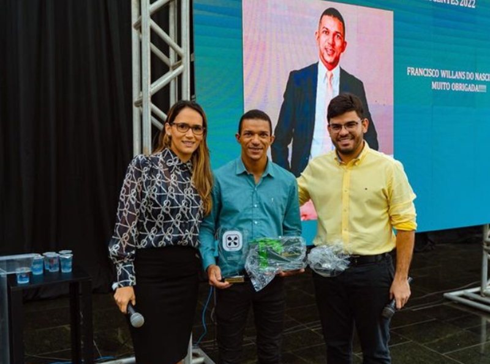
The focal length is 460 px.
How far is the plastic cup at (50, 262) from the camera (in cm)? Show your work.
Endpoints: (51, 251), (51, 272)
Physical size ≈ 10.3 cm
Size in pixels = 272 - 251 = 21 px
Depth = focal length × physical size / size in pixels = 460 × 10.3 / 21 = 225.6 cm
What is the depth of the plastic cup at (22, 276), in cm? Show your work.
Endpoints: (23, 267), (23, 284)
Physical size ≈ 8.1 cm
Size in pixels = 284 - 267 = 17 px
Depth = focal length × physical size / size in pixels = 460 × 8.1 / 17 = 219.2 cm
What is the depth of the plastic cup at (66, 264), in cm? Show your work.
Endpoints: (66, 253), (66, 273)
Physical size ≈ 9.8 cm
Size in pixels = 273 - 253 = 20 px
Depth = focal length × physical size / size in pixels = 460 × 9.8 / 20 = 225.4 cm
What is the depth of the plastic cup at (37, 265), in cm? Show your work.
Endpoints: (37, 253), (37, 275)
Physical size ≈ 10.7 cm
Size in pixels = 275 - 253 = 22 px
Depth = focal length × physical size / size in pixels = 460 × 10.7 / 22 = 223.7 cm
